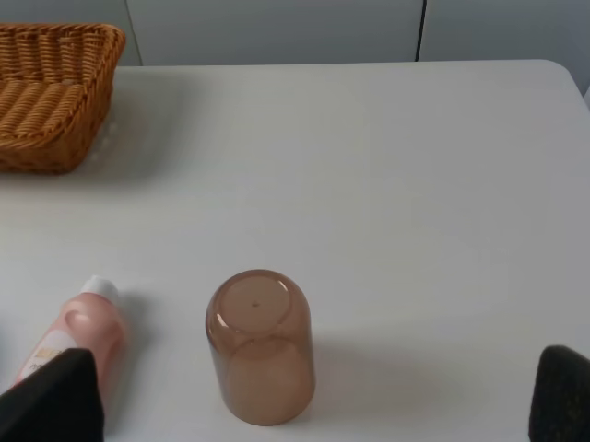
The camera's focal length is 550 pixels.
- From the camera's view, is the claim 'the pink bottle at column 75, row 336 is not right of the brown translucent cup' mistaken?
= no
- Sorting the brown translucent cup and the pink bottle at column 75, row 336 by pixel x in ascending order, which comes first, the brown translucent cup or the pink bottle at column 75, row 336?
= the pink bottle
